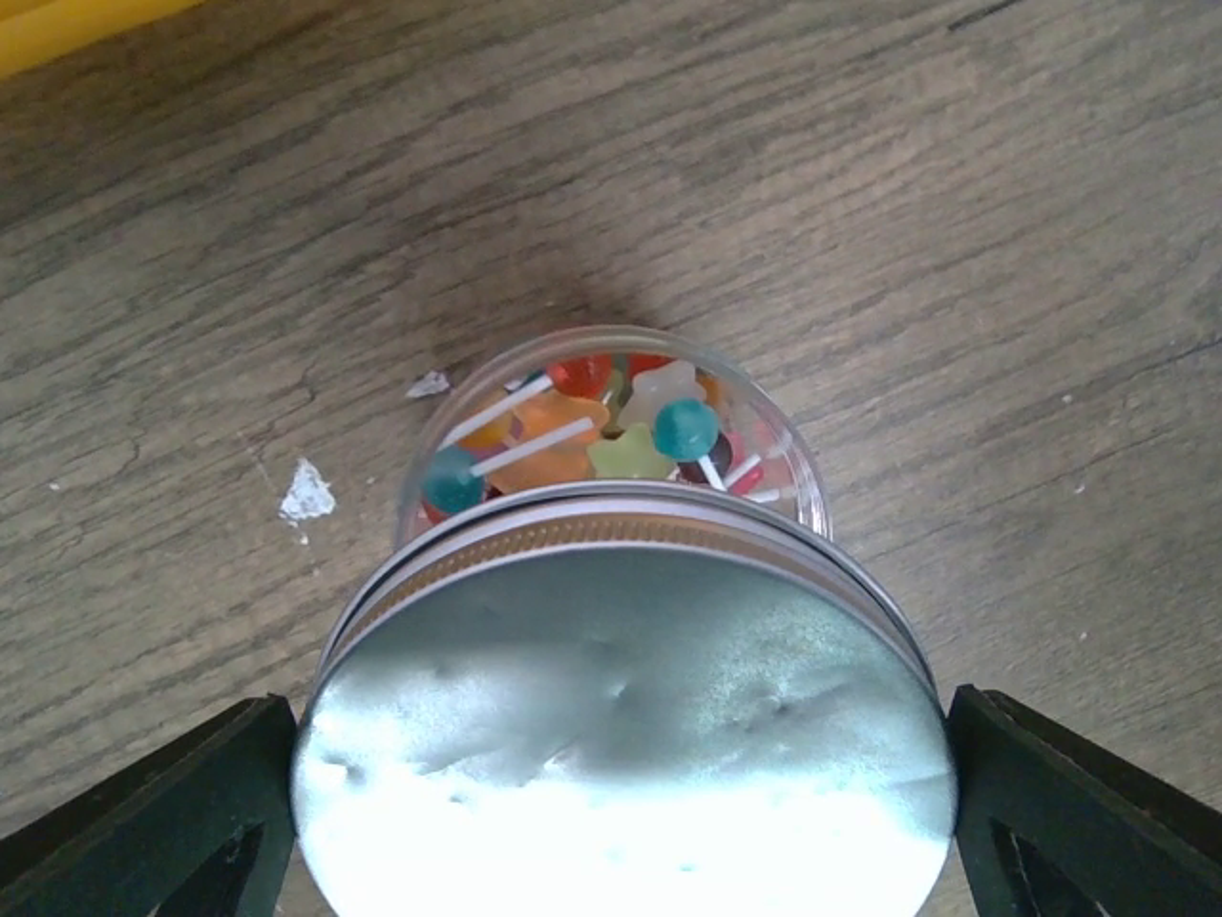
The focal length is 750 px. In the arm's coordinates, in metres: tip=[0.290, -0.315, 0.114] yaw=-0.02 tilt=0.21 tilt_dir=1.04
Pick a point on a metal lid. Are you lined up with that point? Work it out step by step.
Metal lid: at (621, 698)
Spot straight below the gripper: (623, 737)
Offset right in the picture: about -0.001 m
Offset up in the picture: about 0.010 m
Picture right, in the arm's axes = (cos(yaw), sin(yaw)) = (cos(-0.02), sin(-0.02)) = (1.000, -0.020)
Picture up, in the arm's axes = (-sin(yaw), cos(yaw)) = (0.020, 1.000)
Move = offset right * picture right + offset up * picture up = -0.001 * (1.000, -0.020) + 0.010 * (0.020, 1.000) = (-0.001, 0.010) m
New position = tip + move = (0.290, -0.315) + (-0.001, 0.010) = (0.289, -0.305) m
Length of the move = sqrt((-0.001)^2 + 0.010^2) = 0.010 m
Lined up (within 0.02 m)? 0.010 < 0.02, so yes
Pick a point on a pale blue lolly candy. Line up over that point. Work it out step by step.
Pale blue lolly candy: at (451, 488)
Spot straight below the gripper: (623, 737)
Offset right in the picture: about -0.028 m
Offset up in the picture: about 0.013 m
Picture right, in the arm's axes = (cos(yaw), sin(yaw)) = (cos(-0.02), sin(-0.02)) = (1.000, -0.020)
Picture up, in the arm's axes = (-sin(yaw), cos(yaw)) = (0.020, 1.000)
Move = offset right * picture right + offset up * picture up = -0.028 * (1.000, -0.020) + 0.013 * (0.020, 1.000) = (-0.028, 0.014) m
New position = tip + move = (0.290, -0.315) + (-0.028, 0.014) = (0.262, -0.301) m
Length of the move = sqrt((-0.028)^2 + 0.014^2) = 0.031 m
Lined up already (within 0.02 m)? 0.031 >= 0.02, so no
